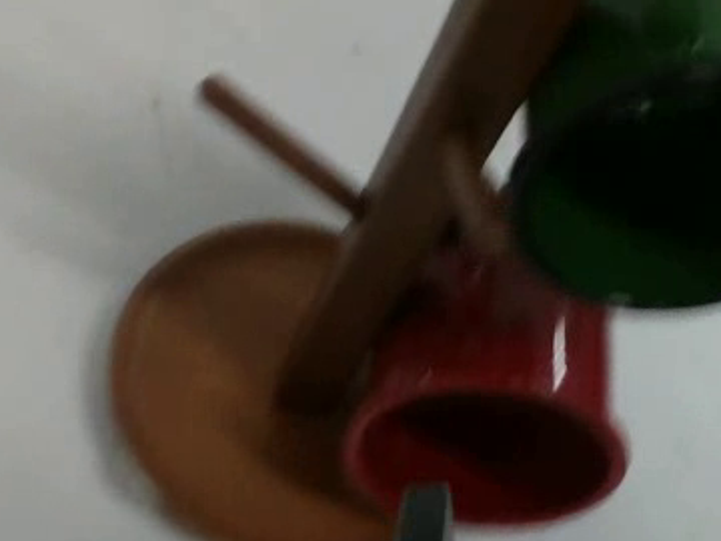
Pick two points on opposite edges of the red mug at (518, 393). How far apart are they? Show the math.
Physical size ~ 7.9 cm
Edge pixels: (372, 373), (608, 406)
Size in pixels = sqrt((608 - 372)**2 + (406 - 373)**2) = 238 px
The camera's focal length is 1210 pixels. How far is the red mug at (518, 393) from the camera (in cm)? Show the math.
Depth = focal length * physical size / size in pixels = 1210 * 7.9 / 238 = 40.2 cm
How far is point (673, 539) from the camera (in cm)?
53.2
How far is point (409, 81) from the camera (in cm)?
59.3
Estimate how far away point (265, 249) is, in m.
0.491
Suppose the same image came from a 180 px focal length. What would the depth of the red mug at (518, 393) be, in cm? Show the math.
Depth = focal length * physical size / size in pixels = 180 * 7.9 / 238 = 6.0 cm
